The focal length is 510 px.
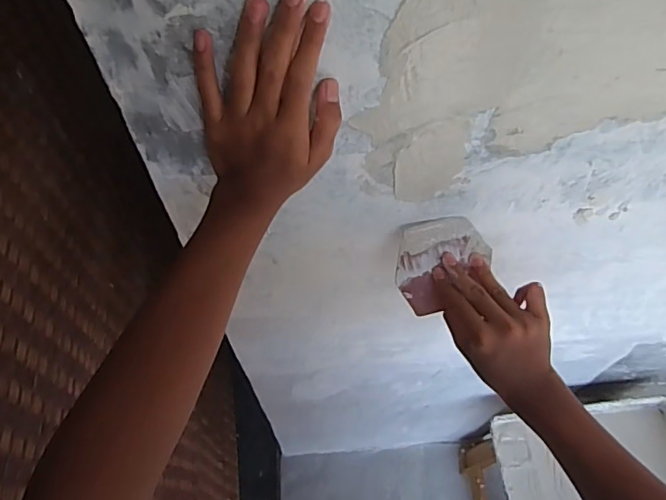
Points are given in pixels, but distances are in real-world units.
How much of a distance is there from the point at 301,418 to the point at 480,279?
0.749 m

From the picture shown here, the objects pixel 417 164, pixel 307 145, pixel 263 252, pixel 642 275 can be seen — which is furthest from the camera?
pixel 642 275

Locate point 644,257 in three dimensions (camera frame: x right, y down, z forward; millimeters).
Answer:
(376, 9, 620)

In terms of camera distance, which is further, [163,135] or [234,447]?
[234,447]

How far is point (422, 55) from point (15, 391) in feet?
1.359

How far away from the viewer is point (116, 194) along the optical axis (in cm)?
66.7

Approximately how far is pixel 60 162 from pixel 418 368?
0.654m

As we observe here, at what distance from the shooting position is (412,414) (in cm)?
119.4

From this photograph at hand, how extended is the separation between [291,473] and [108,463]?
45.88 inches

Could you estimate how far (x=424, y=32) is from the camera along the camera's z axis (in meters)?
0.341

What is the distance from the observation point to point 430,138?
425mm

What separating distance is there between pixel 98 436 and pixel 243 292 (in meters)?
0.312

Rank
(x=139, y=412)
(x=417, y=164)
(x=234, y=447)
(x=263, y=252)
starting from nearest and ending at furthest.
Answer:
1. (x=139, y=412)
2. (x=417, y=164)
3. (x=263, y=252)
4. (x=234, y=447)

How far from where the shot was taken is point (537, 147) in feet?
1.449

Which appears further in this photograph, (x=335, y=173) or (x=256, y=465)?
(x=256, y=465)

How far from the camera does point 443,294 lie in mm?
532

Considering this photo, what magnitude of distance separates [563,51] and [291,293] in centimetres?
40.8

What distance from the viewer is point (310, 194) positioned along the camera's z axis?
0.484m

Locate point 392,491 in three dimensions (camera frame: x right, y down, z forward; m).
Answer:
(0.159, 0.652, 1.388)

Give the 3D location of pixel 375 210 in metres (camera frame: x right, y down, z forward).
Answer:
(0.042, -0.040, 0.510)

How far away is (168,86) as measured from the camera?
0.370 meters

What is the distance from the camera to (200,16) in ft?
1.067

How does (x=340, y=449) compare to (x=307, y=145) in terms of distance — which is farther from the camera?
(x=340, y=449)
